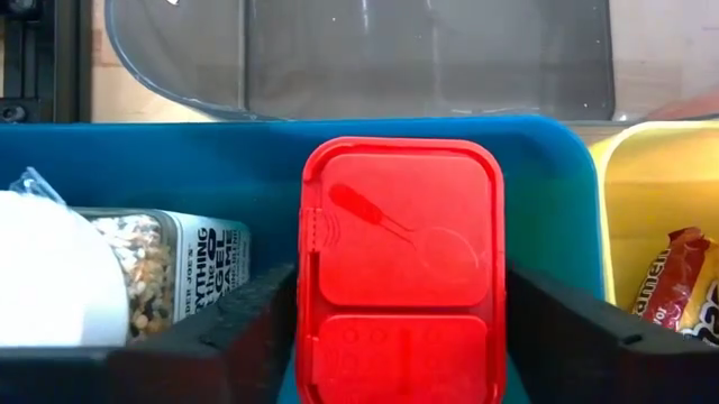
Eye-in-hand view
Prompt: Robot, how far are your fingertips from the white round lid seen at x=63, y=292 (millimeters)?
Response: Around 78 millimeters.

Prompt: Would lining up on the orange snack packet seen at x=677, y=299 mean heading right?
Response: Yes.

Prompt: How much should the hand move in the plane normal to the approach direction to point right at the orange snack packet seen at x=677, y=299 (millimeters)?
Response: Right by 109 millimeters / down by 24 millimeters.

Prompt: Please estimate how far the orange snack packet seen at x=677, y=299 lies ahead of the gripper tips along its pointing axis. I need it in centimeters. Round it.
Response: Around 2 centimeters.

